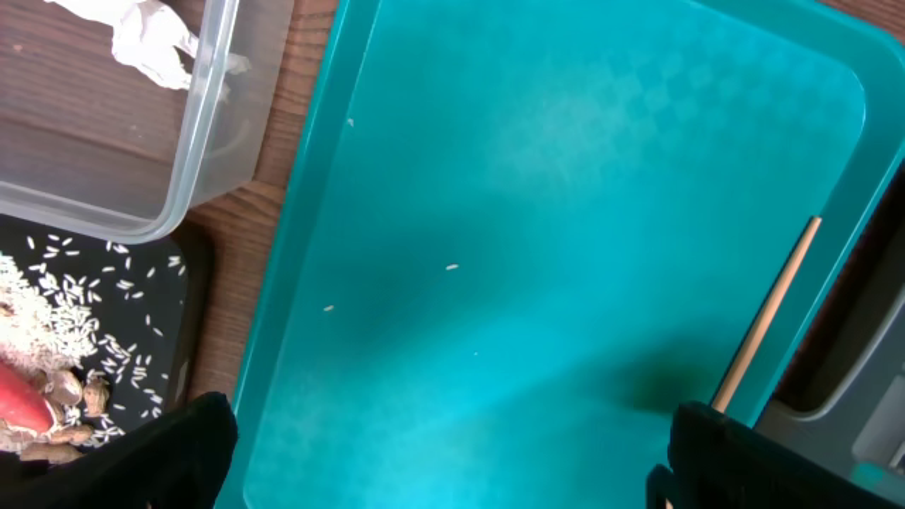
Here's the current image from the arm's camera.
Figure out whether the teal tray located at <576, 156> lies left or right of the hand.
right
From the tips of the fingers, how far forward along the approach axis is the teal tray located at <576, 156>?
roughly 0.179 m
